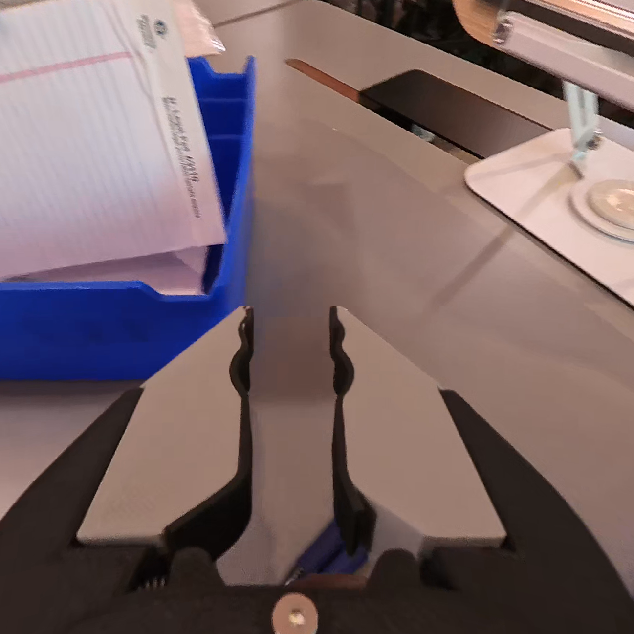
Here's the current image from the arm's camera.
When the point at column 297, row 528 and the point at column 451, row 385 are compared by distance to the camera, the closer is the point at column 297, row 528.
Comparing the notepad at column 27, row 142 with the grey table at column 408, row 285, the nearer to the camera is the notepad.
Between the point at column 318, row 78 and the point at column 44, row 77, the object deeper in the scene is the point at column 318, row 78.
